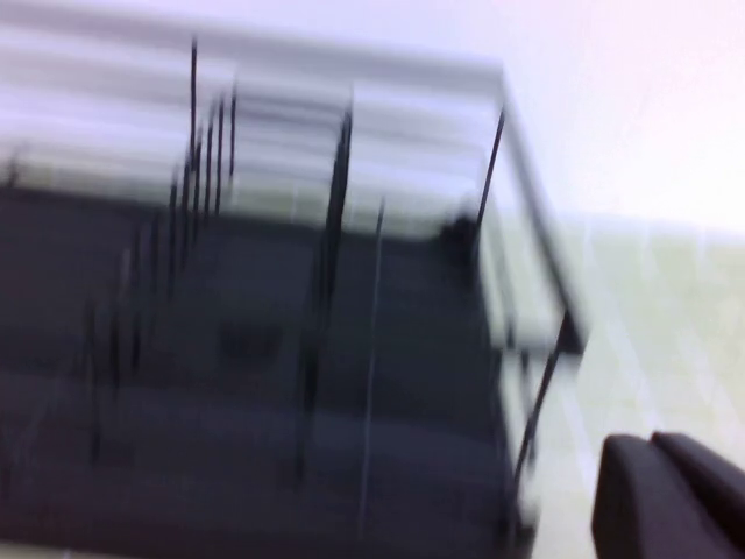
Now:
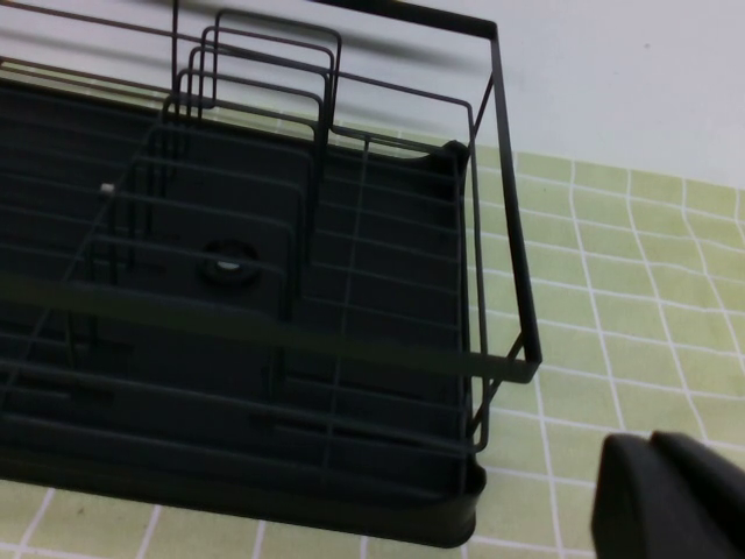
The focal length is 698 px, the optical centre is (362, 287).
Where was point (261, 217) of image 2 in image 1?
[280, 290]
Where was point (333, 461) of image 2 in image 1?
[371, 508]
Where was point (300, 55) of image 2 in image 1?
[311, 150]
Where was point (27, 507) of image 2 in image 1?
out of view
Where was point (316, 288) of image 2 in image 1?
[339, 348]
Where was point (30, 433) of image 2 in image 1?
[49, 488]
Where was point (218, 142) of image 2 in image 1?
[235, 230]
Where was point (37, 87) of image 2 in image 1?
[61, 191]
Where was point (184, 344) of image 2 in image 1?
[208, 403]
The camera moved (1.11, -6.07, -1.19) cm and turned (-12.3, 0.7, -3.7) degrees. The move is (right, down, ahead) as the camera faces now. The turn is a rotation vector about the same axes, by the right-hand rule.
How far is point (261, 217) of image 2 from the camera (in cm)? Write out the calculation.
In image 1: (280, 290)
Lens distortion: small
Without the rotation = (280, 290) rotated by (12.3, -0.7, 3.7) degrees = (274, 132)
Shift in y = 132 - 217 = -85 px
Pixels from centre = 132 - 287 = -155 px
Depth = (focal length * move down - pixels from centre * move ahead) / shift = (698 * (-6.07) - (-155) * (-1.19)) / (-85) = (-4236.86 - 184.45) / (-85) = -4421.31 / (-85) = 52.0 cm
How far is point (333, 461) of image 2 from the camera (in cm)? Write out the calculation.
In image 1: (371, 508)
Lens distortion: small
Without the rotation = (371, 508) rotated by (12.3, -0.7, 3.7) degrees = (353, 351)
Shift in y = 351 - 461 = -110 px
Pixels from centre = 351 - 287 = 64 px
Depth = (focal length * move down - pixels from centre * move ahead) / shift = (698 * (-6.07) - 64 * (-1.19)) / (-110) = (-4236.86 - (-76.16)) / (-110) = -4160.7 / (-110) = 37.8 cm
